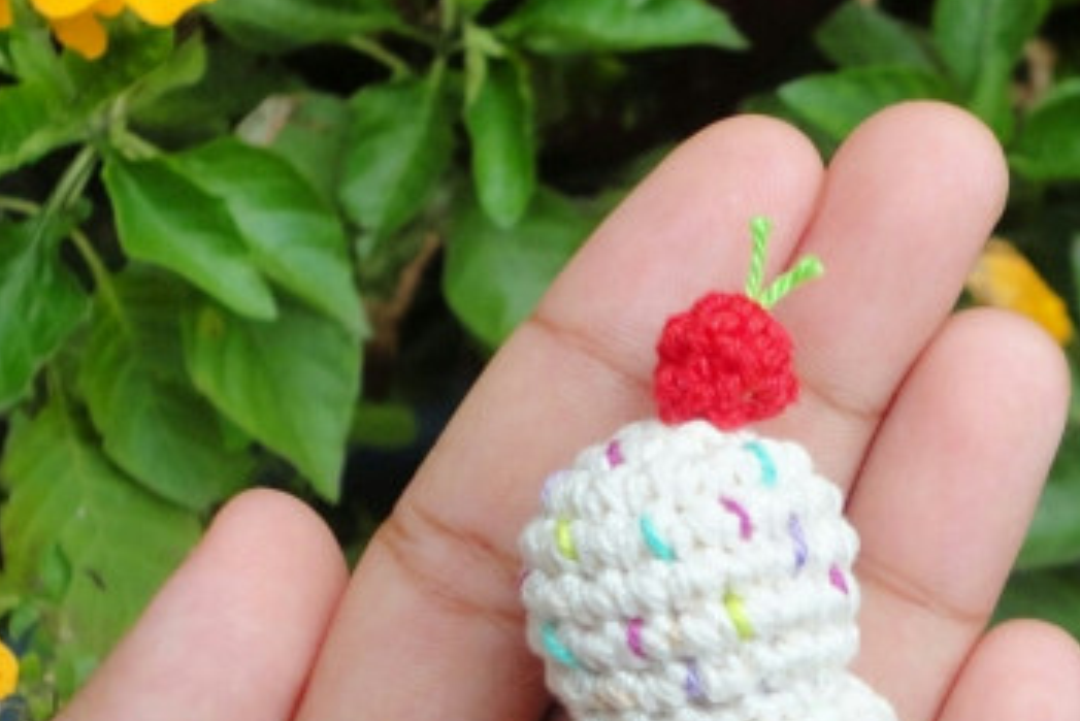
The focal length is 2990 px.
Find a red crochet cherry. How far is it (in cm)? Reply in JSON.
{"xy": [731, 351], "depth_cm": 25.2}
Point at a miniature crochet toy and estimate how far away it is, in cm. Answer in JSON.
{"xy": [719, 663], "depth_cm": 24.7}
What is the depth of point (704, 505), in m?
0.246
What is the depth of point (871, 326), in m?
0.275
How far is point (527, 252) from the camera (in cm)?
31.4
